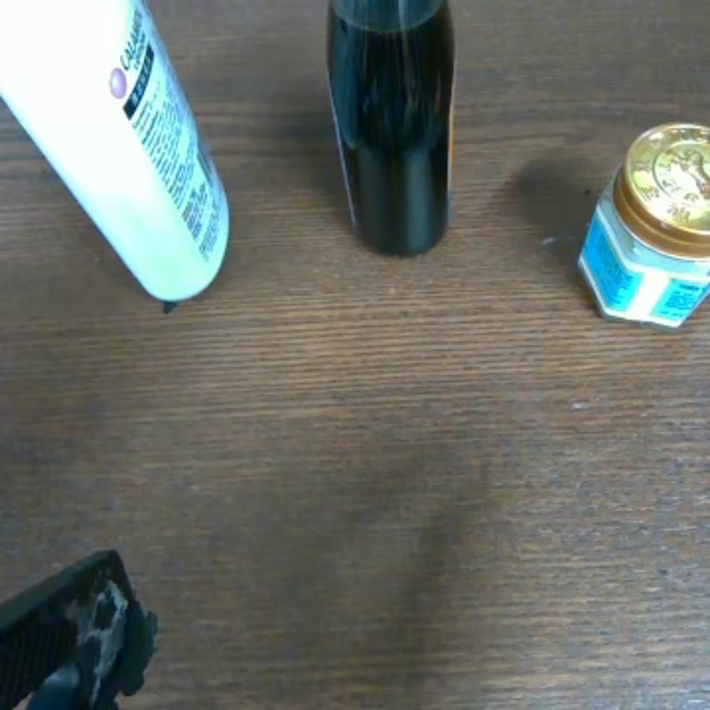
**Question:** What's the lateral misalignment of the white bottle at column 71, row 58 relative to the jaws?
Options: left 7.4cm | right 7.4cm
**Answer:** left 7.4cm

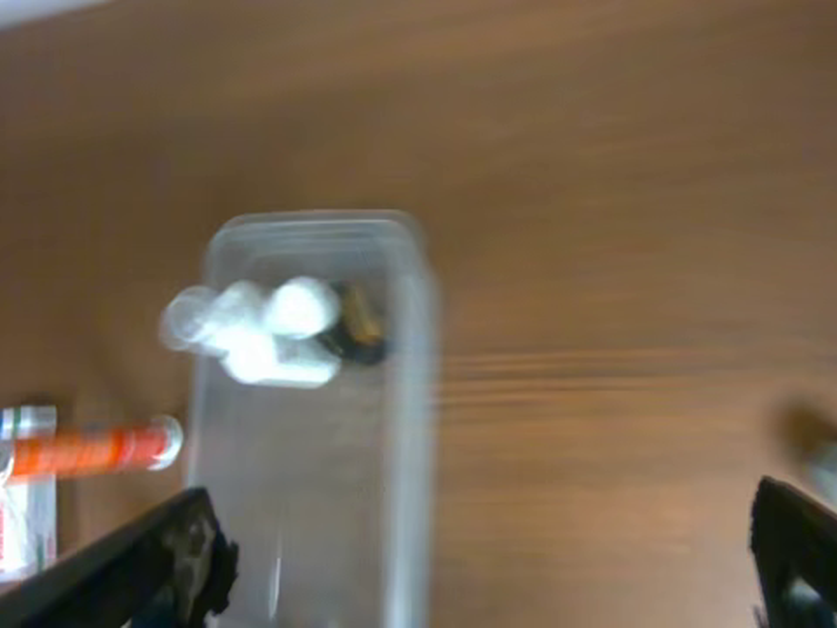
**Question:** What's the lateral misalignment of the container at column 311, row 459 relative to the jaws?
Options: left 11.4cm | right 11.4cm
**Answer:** left 11.4cm

